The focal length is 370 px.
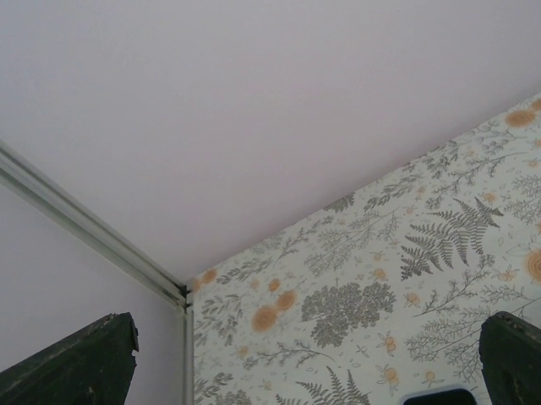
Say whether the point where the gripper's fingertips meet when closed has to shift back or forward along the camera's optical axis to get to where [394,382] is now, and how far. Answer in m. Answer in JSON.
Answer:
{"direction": "forward", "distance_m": 0.290}

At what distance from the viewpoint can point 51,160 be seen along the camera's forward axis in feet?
1.687

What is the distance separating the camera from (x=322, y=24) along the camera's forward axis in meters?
0.452

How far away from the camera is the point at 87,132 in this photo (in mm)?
498

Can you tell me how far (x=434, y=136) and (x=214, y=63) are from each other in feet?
1.199

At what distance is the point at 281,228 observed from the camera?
651mm

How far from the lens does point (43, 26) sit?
1.378 ft

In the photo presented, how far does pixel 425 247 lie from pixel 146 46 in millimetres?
431

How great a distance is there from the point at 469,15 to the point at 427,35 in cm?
6.2

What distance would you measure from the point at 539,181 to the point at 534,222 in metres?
0.068

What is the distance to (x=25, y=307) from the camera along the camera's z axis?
425 millimetres

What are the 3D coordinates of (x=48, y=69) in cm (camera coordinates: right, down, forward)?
(-25.9, -15.6, 44.7)

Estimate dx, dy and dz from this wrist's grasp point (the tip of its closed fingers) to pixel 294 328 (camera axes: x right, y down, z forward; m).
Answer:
(0.024, 0.137, 0.399)

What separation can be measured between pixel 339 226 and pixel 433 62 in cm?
27.8

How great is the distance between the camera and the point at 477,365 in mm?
355

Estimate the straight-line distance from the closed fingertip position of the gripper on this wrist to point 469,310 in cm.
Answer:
37.7

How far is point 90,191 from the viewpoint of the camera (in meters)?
0.552

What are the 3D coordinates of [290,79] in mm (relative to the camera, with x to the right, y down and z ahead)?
(28, -165, 491)

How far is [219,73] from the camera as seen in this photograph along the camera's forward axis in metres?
0.475

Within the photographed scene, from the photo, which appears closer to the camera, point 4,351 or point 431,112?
point 4,351

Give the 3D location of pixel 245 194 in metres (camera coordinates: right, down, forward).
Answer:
(-0.039, -0.013, 0.598)

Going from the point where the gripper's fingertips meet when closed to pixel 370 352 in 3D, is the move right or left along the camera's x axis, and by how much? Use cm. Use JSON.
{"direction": "right", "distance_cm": 10.8}

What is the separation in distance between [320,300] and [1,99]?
47.0 centimetres

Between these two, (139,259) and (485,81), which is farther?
(139,259)

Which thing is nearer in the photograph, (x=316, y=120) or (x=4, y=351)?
(x=4, y=351)

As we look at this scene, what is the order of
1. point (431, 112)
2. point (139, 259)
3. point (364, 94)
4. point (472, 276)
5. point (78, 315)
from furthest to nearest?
point (139, 259) > point (431, 112) > point (364, 94) > point (78, 315) > point (472, 276)

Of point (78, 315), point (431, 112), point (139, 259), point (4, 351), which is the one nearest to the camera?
point (4, 351)
